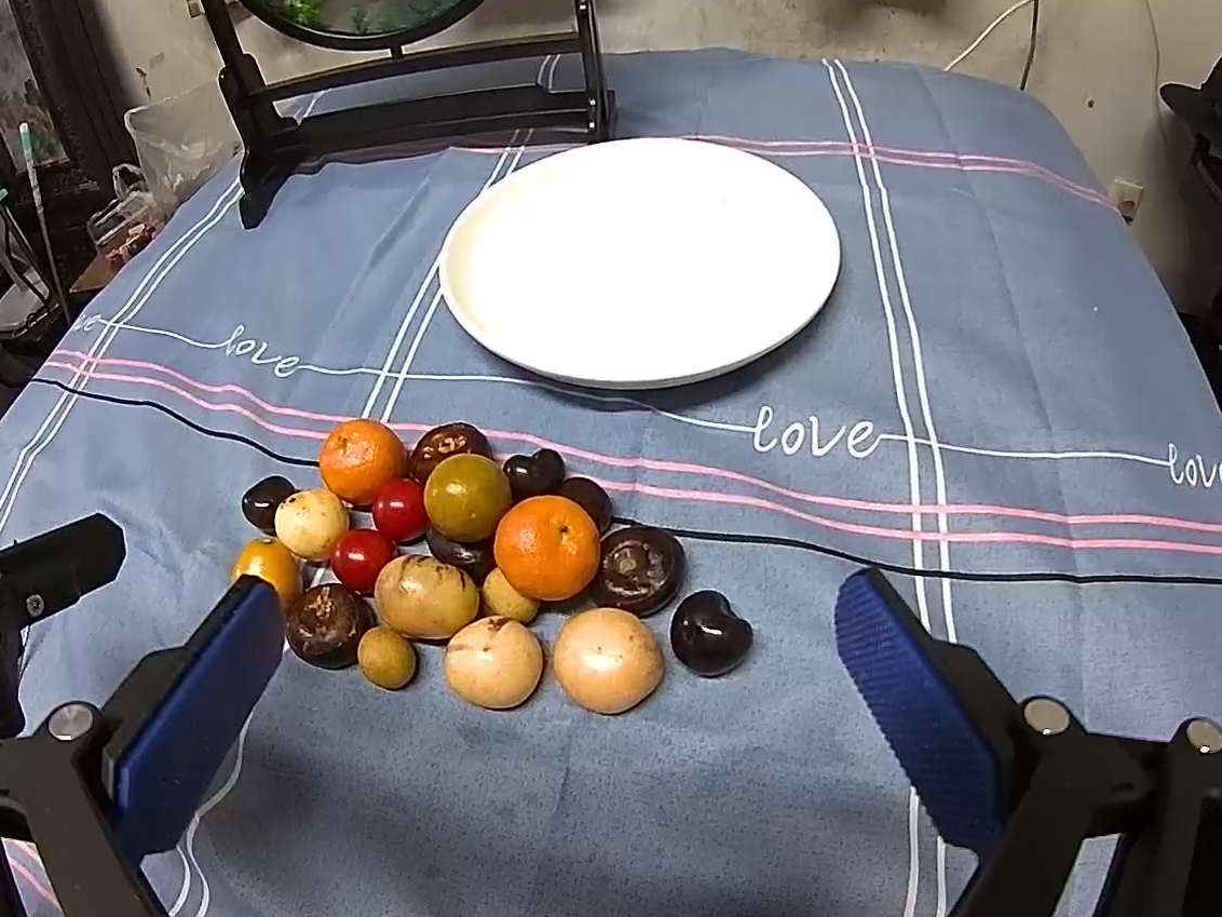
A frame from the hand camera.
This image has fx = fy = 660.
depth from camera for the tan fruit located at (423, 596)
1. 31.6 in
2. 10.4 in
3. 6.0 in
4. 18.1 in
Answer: 2
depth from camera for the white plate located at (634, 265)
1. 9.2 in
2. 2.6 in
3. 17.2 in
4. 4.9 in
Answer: 3
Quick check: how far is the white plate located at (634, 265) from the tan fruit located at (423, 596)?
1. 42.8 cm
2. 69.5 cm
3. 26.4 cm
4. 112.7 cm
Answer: 3
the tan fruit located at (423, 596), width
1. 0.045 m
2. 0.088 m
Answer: 1
